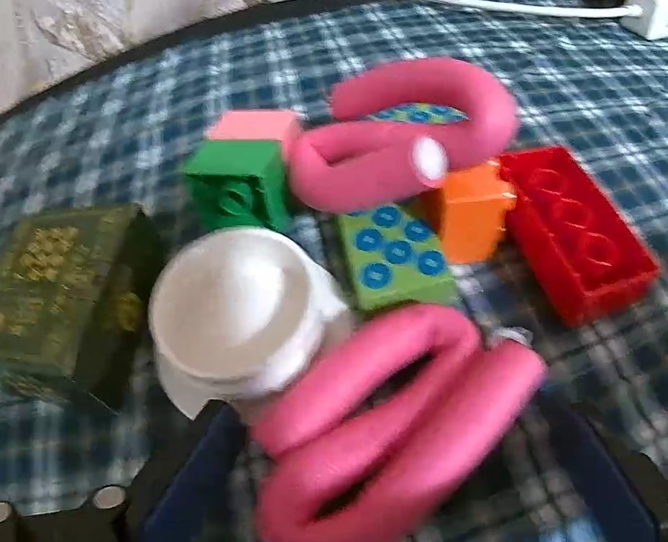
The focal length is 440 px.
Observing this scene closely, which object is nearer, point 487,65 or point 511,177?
point 511,177

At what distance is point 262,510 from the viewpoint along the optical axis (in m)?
0.093

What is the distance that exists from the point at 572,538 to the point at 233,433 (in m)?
0.093

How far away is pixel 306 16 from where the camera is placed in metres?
0.299

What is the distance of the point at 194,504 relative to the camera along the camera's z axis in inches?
3.27

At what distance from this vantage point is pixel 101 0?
0.275m

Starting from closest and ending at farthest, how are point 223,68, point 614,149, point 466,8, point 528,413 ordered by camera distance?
1. point 528,413
2. point 614,149
3. point 223,68
4. point 466,8

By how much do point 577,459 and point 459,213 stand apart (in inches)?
3.04

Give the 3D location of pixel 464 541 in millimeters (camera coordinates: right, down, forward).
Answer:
(31, 69, 95)

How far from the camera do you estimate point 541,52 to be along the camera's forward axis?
238 millimetres

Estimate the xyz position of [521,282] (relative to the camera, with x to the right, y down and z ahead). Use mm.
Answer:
(63, 4, 140)

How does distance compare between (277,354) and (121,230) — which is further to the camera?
(121,230)

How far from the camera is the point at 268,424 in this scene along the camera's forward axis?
0.104 m

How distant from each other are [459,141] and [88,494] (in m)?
0.153

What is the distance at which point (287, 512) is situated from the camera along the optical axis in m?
0.090

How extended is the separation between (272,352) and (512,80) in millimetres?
201

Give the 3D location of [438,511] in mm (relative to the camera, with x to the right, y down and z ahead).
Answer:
(25, 63, 101)

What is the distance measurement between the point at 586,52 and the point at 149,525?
1.093 feet

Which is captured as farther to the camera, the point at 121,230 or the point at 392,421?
the point at 121,230

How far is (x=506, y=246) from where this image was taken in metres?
0.149

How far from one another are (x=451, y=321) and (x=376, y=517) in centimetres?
5.6

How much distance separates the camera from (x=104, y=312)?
123 millimetres

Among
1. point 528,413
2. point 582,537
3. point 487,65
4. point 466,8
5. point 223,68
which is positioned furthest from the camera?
point 466,8
